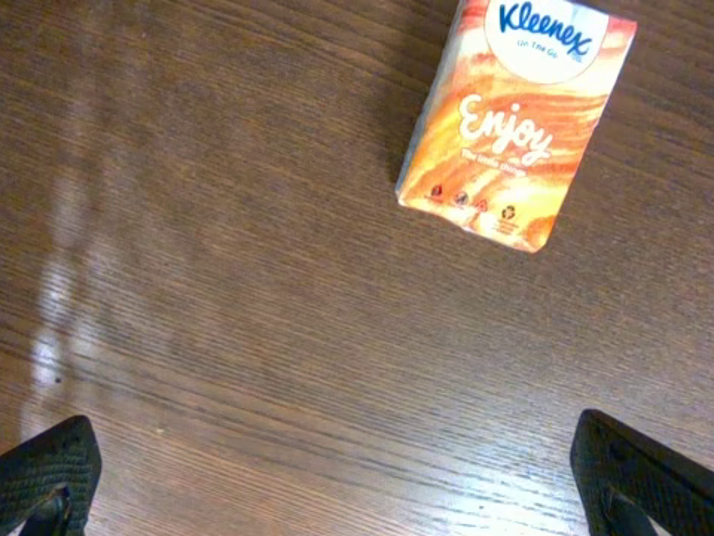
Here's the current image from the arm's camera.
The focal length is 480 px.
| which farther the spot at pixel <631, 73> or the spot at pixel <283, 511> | The spot at pixel <283, 511>. |
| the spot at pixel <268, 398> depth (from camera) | 211 mm. |
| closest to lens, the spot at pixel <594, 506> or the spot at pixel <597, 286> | The spot at pixel <594, 506>. |
